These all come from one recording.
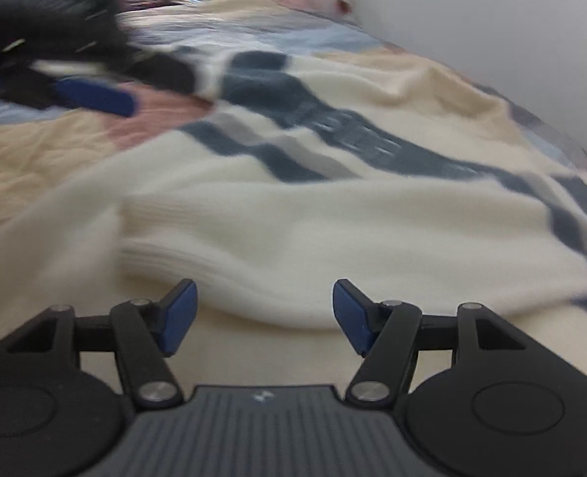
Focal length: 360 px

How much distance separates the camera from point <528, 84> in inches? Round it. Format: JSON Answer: {"estimate_in": 49}
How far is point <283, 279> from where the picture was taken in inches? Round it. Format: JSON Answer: {"estimate_in": 9}
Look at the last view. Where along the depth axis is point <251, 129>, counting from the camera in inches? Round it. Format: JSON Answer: {"estimate_in": 14}
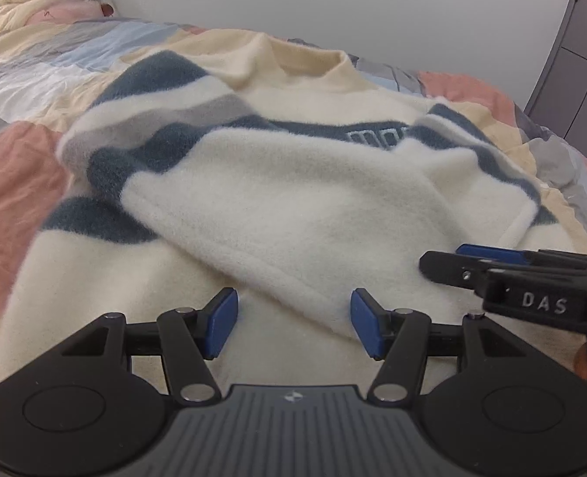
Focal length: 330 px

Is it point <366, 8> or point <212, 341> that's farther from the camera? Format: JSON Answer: {"estimate": "point <366, 8>"}
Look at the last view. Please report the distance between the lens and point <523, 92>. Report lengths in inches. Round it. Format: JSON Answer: {"estimate_in": 52}
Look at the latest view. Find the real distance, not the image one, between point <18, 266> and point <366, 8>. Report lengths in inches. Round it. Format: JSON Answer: {"estimate_in": 63}
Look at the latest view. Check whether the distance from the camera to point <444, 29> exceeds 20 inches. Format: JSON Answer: {"estimate": true}
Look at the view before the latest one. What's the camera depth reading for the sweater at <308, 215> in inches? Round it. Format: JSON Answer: {"estimate_in": 11}
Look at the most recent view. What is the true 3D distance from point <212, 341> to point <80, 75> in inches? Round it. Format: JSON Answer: {"estimate_in": 18}
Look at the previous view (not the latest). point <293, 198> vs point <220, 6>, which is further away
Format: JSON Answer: {"estimate": "point <220, 6>"}
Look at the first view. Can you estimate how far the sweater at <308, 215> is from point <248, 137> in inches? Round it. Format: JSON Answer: {"estimate_in": 5}
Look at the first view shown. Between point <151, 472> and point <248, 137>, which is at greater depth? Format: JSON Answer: {"estimate": "point <248, 137>"}
